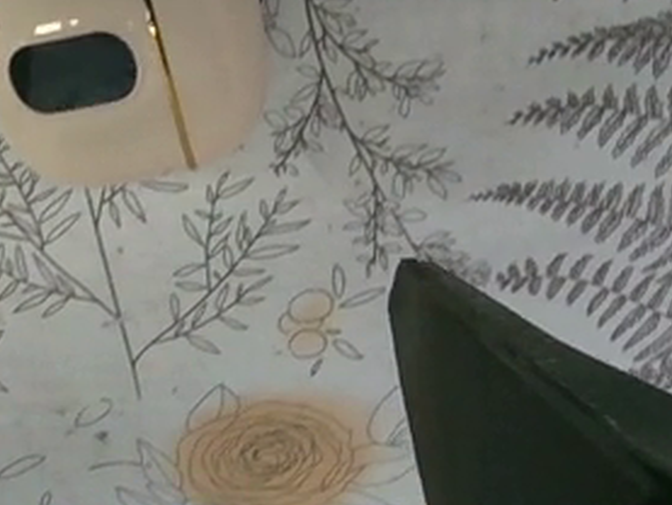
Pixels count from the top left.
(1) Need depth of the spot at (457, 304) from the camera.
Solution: About 127 mm
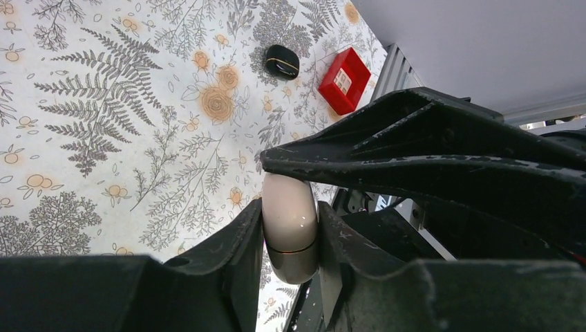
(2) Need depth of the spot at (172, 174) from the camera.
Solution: About 327 mm
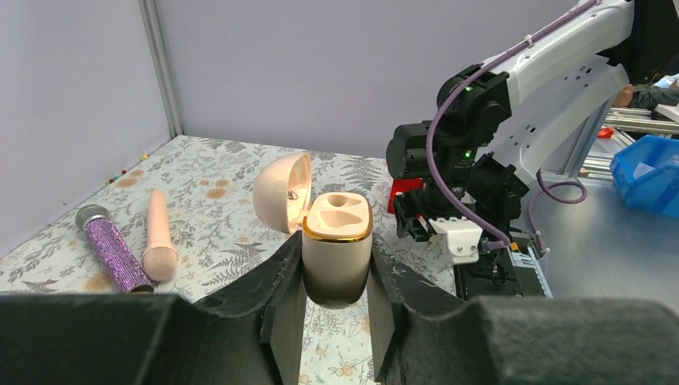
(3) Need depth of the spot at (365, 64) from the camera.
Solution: About 792 mm
